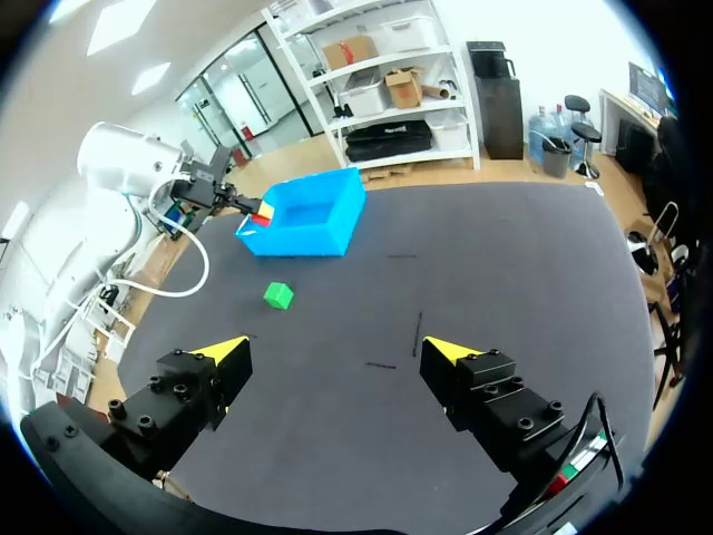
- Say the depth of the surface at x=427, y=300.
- Approximately 284 mm.
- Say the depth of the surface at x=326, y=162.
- Approximately 2461 mm.
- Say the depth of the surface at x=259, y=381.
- Approximately 291 mm.
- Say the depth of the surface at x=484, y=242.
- Approximately 301 mm.
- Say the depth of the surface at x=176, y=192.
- Approximately 296 mm.
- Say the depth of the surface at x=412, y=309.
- Approximately 284 mm.
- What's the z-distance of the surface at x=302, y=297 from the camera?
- Approximately 368 mm.
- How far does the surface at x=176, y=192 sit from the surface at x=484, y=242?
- Approximately 478 mm.
